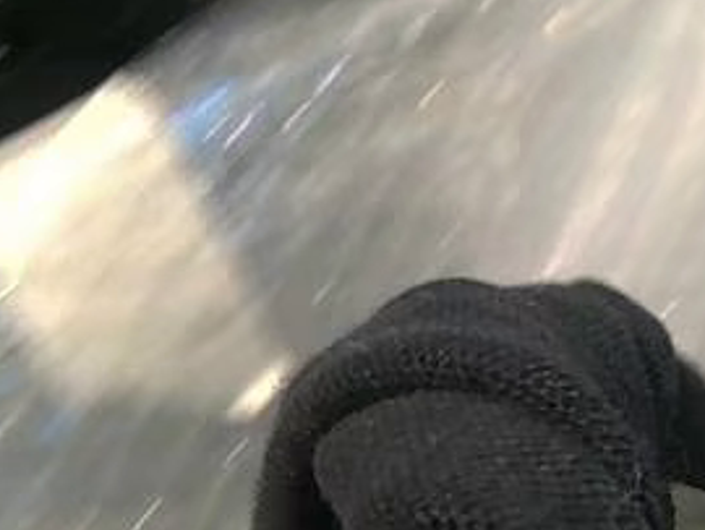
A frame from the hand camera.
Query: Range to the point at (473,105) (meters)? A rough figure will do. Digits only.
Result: 0.19
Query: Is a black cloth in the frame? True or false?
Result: True.
